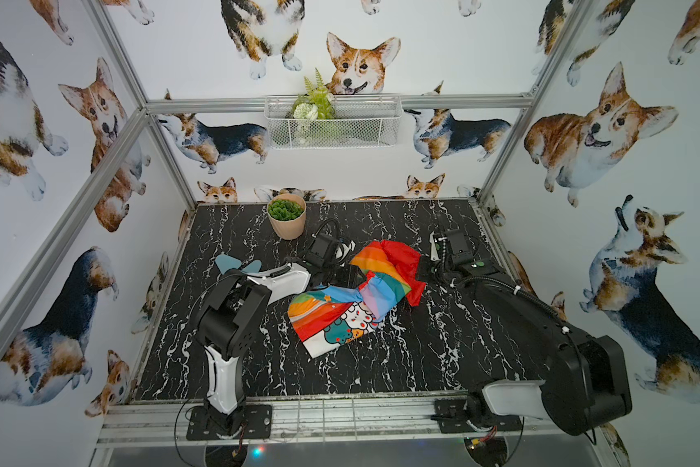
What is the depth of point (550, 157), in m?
0.923
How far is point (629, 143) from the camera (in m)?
0.690
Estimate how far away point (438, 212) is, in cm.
120.7
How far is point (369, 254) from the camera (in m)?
0.998
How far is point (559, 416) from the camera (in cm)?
44.8
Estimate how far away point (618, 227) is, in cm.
71.5
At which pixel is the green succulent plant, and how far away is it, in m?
(281, 210), 1.040 m
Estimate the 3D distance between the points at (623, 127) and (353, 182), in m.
0.783
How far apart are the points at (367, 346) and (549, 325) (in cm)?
49.5
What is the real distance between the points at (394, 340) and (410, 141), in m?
0.668
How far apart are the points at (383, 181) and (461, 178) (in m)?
0.307
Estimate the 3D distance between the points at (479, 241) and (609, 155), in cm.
45.7
